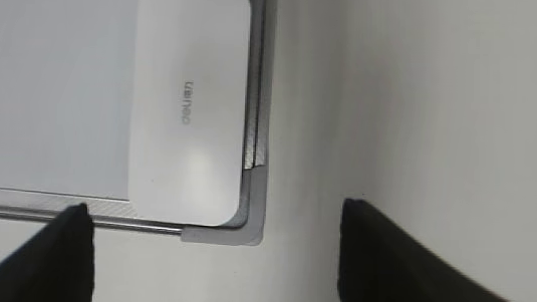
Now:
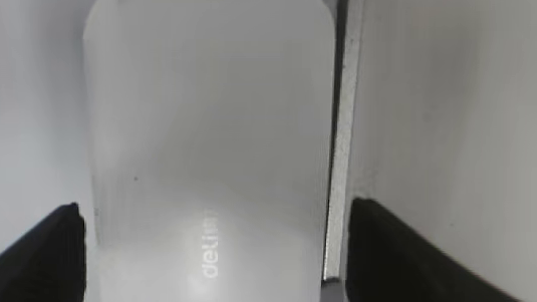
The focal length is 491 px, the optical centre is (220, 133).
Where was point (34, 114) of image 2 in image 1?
[107, 58]
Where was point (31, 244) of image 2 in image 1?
on the gripper
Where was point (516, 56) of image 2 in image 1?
[374, 51]
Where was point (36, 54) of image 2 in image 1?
[114, 27]
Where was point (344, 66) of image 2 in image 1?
[274, 45]
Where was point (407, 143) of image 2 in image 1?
[313, 98]
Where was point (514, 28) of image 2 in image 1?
[371, 35]
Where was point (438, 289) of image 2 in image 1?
on the gripper
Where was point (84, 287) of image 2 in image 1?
on the gripper
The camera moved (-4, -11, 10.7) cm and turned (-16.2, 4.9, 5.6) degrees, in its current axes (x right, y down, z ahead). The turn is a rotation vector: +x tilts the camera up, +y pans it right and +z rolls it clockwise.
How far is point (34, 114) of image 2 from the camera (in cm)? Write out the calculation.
Match in image 1: (107, 58)
Lens distortion: small
Without the rotation = (107, 58) rotated by (16.2, -4.9, -5.6) degrees = (35, -83)
Parallax in y = -83 - 114 = -197 px
Pixels from centre = -83 - 133 = -216 px
Depth = (focal length * move down - pixels from centre * move ahead) / parallax = (491 * (-11) - (-216) * 10.7) / (-197) = (-5401 - (-2311.2)) / (-197) = -3089.8 / (-197) = 15.7 cm
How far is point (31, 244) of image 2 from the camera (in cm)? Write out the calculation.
Match in image 1: it moves with the camera, so can't triangulate
Depth ≈ 9.5 cm
